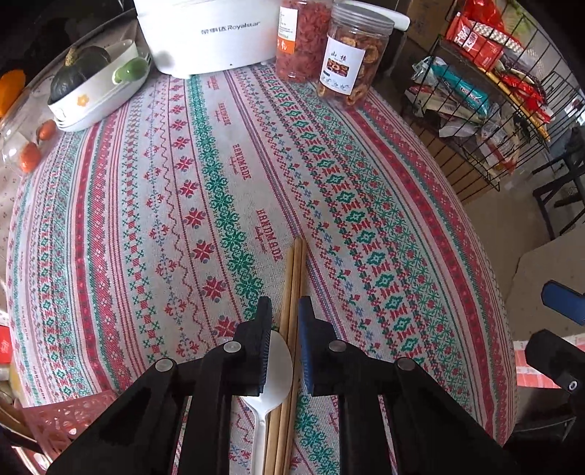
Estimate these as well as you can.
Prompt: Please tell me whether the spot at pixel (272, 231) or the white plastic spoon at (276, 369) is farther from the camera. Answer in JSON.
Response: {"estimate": "spot at pixel (272, 231)"}

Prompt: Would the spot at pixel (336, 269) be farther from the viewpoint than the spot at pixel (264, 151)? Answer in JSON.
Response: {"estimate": false}

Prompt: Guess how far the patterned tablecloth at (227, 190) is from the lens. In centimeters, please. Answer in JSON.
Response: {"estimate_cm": 17.3}

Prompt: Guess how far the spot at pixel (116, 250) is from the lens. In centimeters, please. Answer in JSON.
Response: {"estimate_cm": 15.0}

